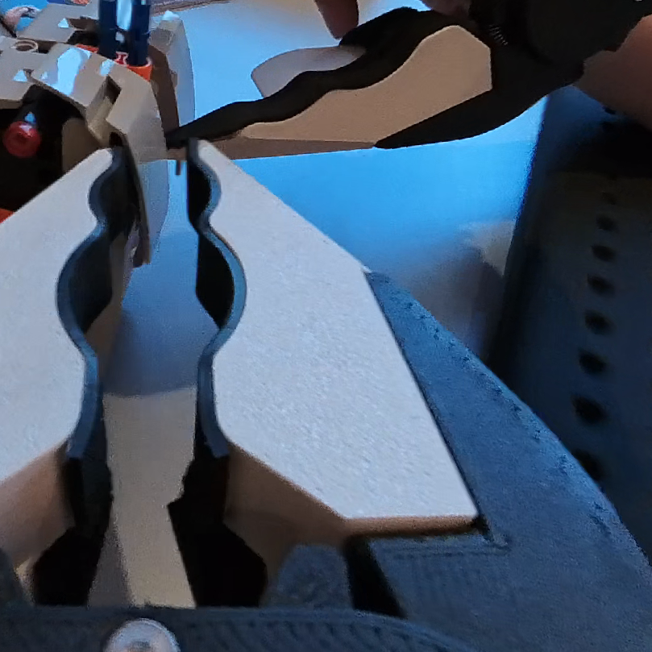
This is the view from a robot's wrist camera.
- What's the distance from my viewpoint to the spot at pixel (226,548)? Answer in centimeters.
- ~19.9 cm
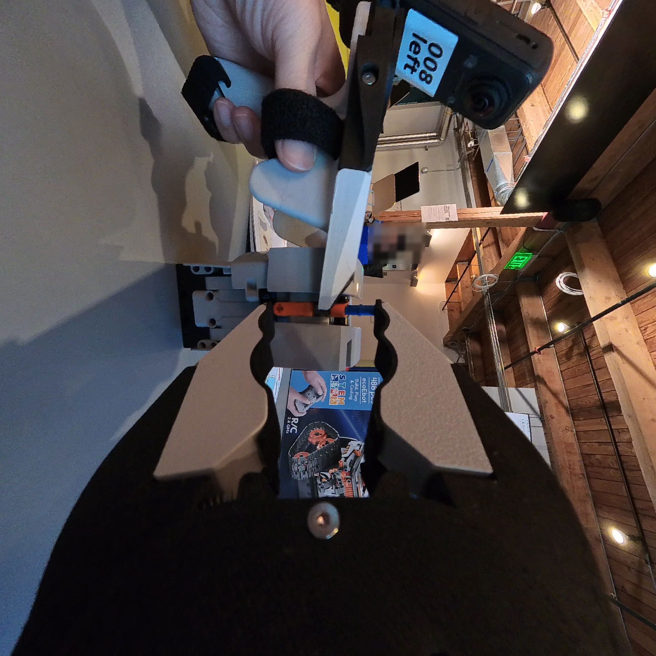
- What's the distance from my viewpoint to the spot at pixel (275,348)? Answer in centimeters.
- ~14.6 cm
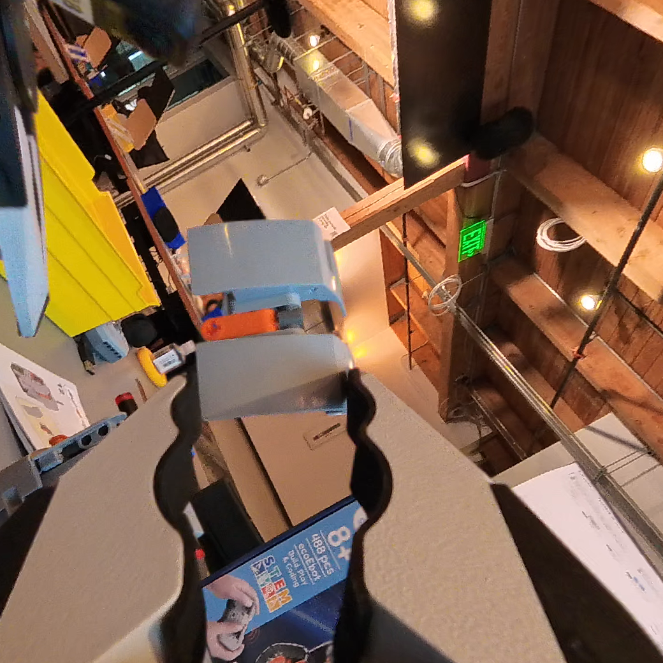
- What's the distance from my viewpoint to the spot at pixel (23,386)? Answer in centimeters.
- ~36.9 cm
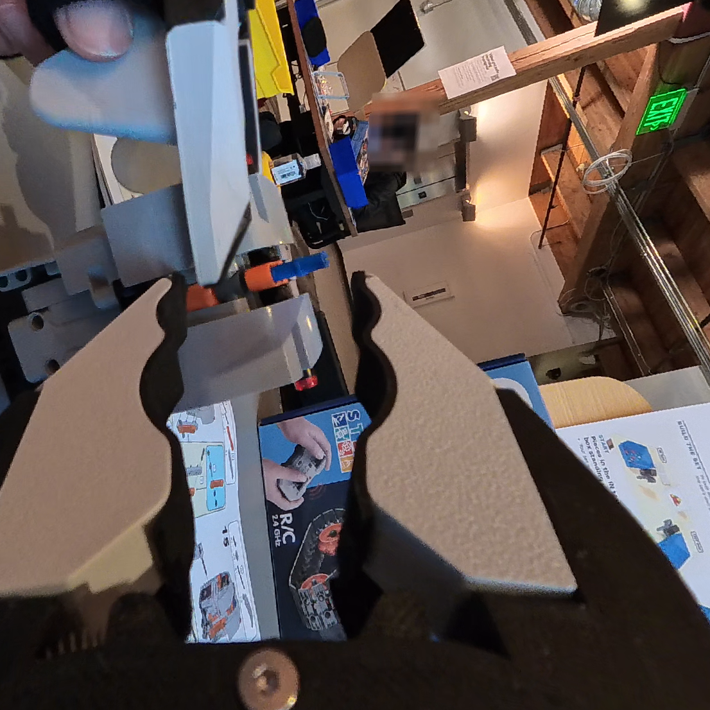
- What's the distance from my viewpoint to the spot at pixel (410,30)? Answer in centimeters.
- ~225.5 cm
